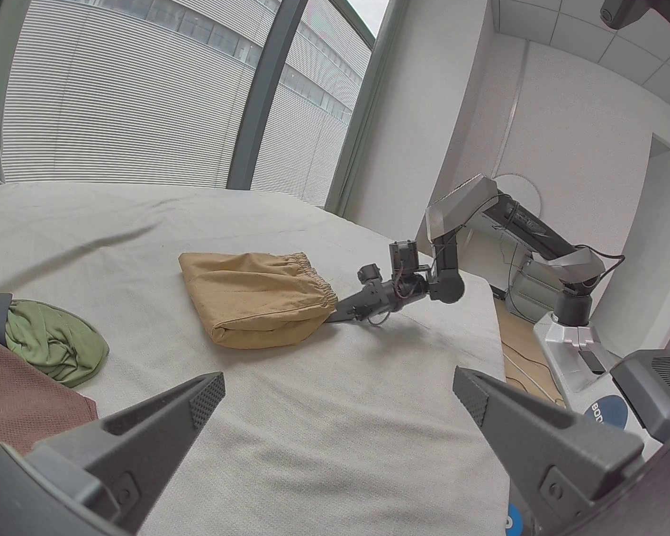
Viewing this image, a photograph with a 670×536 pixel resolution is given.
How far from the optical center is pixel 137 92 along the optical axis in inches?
29.27

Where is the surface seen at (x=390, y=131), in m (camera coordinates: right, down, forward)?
(0.505, -1.220, 1.989)

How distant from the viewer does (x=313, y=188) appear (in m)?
2.062

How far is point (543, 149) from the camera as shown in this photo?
1.936m

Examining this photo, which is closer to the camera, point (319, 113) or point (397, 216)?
point (319, 113)

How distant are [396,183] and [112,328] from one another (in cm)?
218.7

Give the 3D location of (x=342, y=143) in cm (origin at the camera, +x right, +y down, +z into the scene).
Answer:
(7.0, -109.4, 199.9)

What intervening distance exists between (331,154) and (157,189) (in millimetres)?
1534

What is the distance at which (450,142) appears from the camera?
1.830 meters

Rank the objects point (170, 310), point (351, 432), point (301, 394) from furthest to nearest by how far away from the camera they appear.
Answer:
point (170, 310) > point (301, 394) > point (351, 432)

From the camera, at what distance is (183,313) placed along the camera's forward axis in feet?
1.098

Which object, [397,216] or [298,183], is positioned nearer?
[298,183]

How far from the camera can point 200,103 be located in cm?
103.1

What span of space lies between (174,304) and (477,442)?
491 mm

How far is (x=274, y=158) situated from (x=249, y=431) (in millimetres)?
1683

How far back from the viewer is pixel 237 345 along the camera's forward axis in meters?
0.305

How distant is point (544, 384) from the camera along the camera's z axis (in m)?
1.272

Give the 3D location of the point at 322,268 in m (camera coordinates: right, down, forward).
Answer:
(-0.034, 0.000, 0.663)

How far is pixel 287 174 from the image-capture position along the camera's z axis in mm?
1750

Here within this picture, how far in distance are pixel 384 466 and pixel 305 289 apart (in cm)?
28.6

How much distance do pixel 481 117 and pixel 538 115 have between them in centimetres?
66.1

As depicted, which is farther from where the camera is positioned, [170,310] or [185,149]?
[185,149]

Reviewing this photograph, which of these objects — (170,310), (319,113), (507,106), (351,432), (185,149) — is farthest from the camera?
(507,106)
